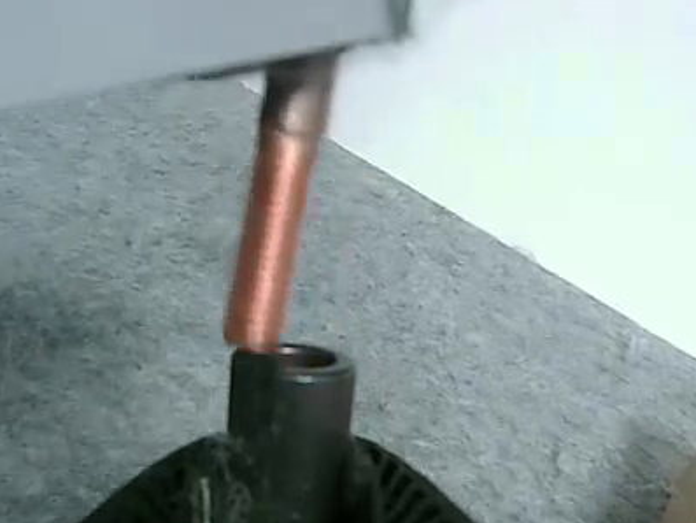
- I want to know how far the spot at (21,455) is from the camera. I need it in inches. Format: JSON
- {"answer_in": 9.9}
- Is the distance from the camera to the spot at (277,499) greater than the distance to the spot at (9,171)? Format: JSON
- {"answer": false}
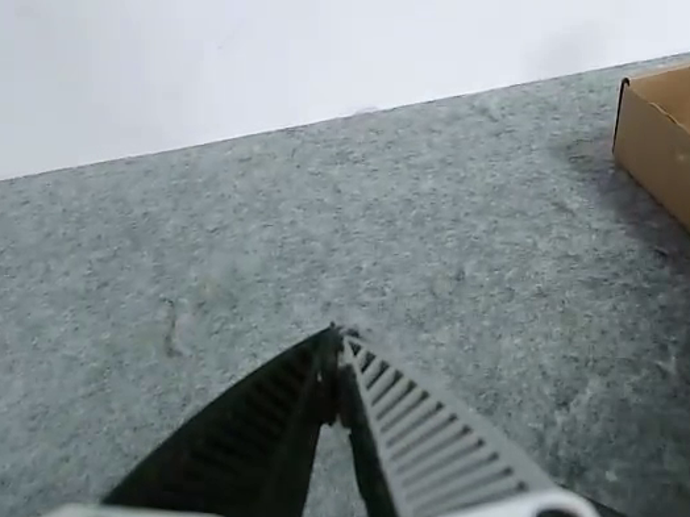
- I want to know how far the spot at (341,155) is from the camera. I need it in inches. Format: JSON
- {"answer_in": 16.2}
- Is the distance from the camera to the spot at (236,170) greater than the distance to the spot at (518,403)? Format: JSON
- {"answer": true}
